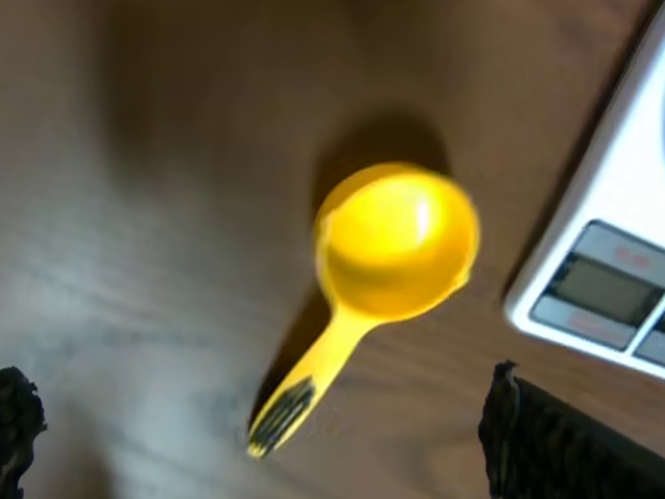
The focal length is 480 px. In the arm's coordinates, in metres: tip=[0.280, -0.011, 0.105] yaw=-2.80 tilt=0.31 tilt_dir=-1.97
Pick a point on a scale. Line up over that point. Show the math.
Scale: at (621, 288)
Where the gripper would land: (206, 253)
Offset right in the picture ≈ 0.199 m
Offset up in the picture ≈ -0.021 m
Picture right, in the arm's axes = (cos(yaw), sin(yaw)) = (cos(-2.80), sin(-2.80)) = (-0.942, -0.335)
Picture up, in the arm's axes = (-sin(yaw), cos(yaw)) = (0.335, -0.942)
Move = offset right × picture right + offset up × picture up = 0.199 × (-0.942, -0.335) + (-0.021) × (0.335, -0.942) = (-0.194, -0.047) m
Target = tip + move = (0.280, -0.011) + (-0.194, -0.047) = (0.086, -0.058) m
Length of the move = √((-0.194)² + (-0.047)²) = 0.200 m
Lined up to begin with (within 0.02 m)? 0.200 ≥ 0.02, so no
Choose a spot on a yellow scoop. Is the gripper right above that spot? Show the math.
Yellow scoop: at (397, 228)
Where the gripper would land: (206, 253)
Offset right in the picture ≈ 0.082 m
Offset up in the picture ≈ 0.011 m
Picture right, in the arm's axes = (cos(yaw), sin(yaw)) = (cos(-2.80), sin(-2.80)) = (-0.942, -0.335)
Picture up, in the arm's axes = (-sin(yaw), cos(yaw)) = (0.335, -0.942)
Move = offset right × picture right + offset up × picture up = 0.082 × (-0.942, -0.335) + 0.011 × (0.335, -0.942) = (-0.074, -0.038) m
Target = tip + move = (0.280, -0.011) + (-0.074, -0.038) = (0.206, -0.049) m
Length of the move = √((-0.074)² + (-0.038)²) = 0.083 m
Lined up (within 0.02 m)? 0.083 ≥ 0.02, so no
